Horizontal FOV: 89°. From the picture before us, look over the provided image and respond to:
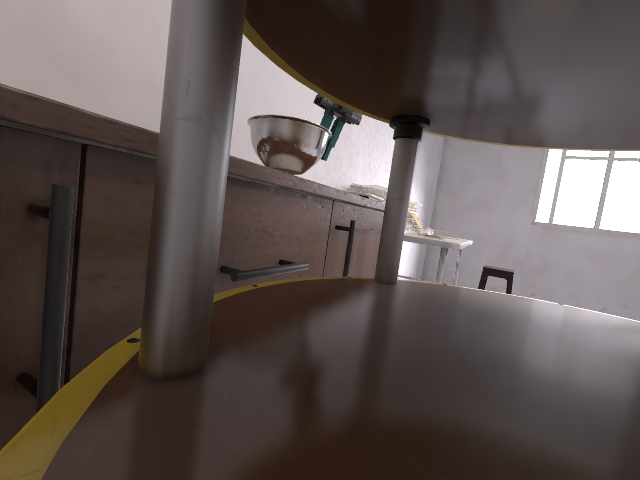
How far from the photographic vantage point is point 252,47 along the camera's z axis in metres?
0.959

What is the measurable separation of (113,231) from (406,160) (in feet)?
1.020

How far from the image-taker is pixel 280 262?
518 mm

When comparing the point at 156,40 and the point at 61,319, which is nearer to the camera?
the point at 61,319

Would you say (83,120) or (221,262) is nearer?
(83,120)

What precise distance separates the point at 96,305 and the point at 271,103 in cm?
94.3

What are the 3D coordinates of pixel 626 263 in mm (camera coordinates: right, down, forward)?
(3174, 243, 3348)

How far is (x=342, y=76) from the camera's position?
0.955 ft

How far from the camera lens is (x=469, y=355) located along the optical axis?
200 millimetres

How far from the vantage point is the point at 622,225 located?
340.5cm

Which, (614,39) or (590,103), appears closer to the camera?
(614,39)

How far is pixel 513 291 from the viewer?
12.525ft

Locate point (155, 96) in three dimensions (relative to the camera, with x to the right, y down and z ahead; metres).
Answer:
(-0.368, -0.321, 0.724)

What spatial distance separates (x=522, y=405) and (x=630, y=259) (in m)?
4.452

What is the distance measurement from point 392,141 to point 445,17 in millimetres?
2205

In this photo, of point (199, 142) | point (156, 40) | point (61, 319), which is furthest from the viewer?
point (156, 40)

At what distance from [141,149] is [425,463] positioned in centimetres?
30.2

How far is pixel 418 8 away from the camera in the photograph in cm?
18.7

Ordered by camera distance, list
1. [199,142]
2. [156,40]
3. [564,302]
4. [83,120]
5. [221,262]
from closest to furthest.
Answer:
[199,142] → [83,120] → [221,262] → [156,40] → [564,302]

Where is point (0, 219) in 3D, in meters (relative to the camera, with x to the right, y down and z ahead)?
(-0.216, -0.014, 0.218)

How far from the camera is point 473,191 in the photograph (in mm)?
4005

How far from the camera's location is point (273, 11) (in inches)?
8.20

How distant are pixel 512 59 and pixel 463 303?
0.752 ft
